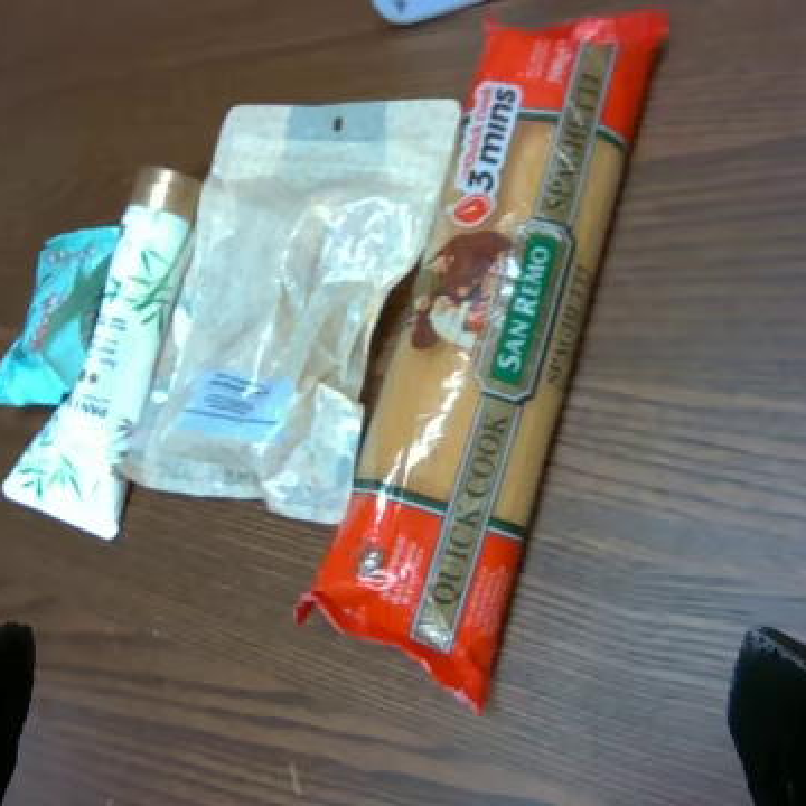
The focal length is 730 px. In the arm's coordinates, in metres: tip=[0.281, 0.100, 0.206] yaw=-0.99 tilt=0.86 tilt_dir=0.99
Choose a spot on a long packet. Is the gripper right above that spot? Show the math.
Long packet: at (410, 592)
Going straight down, the gripper lands at: (611, 661)
Gap right in the picture ≈ -0.070 m
Gap up in the picture ≈ 0.025 m
Picture right, in the arm's axes = (cos(yaw), sin(yaw)) = (cos(-0.99), sin(-0.99)) = (0.549, -0.836)
Picture up, in the arm's axes = (-sin(yaw), cos(yaw)) = (0.836, 0.549)
Move = gap right × picture right + gap up × picture up = -0.070 × (0.549, -0.836) + 0.025 × (0.836, 0.549) = (-0.018, 0.072) m
Goal = tip + move = (0.281, 0.100) + (-0.018, 0.072) = (0.263, 0.172) m
Length of the move = √((-0.018)² + 0.072²) = 0.074 m
Lined up (within 0.02 m)? 0.074 ≥ 0.02, so no
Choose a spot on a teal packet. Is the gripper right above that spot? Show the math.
Teal packet: at (41, 361)
Going straight down, the gripper lands at: (611, 661)
Gap right in the picture ≈ -0.310 m
Gap up in the picture ≈ 0.165 m
Picture right, in the arm's axes = (cos(yaw), sin(yaw)) = (cos(-0.99), sin(-0.99)) = (0.549, -0.836)
Picture up, in the arm's axes = (-sin(yaw), cos(yaw)) = (0.836, 0.549)
Move = gap right × picture right + gap up × picture up = -0.310 × (0.549, -0.836) + 0.165 × (0.836, 0.549) = (-0.032, 0.350) m
Goal = tip + move = (0.281, 0.100) + (-0.032, 0.350) = (0.249, 0.450) m
Length of the move = √((-0.032)² + 0.350²) = 0.351 m
Lined up (within 0.02 m)? 0.351 ≥ 0.02, so no
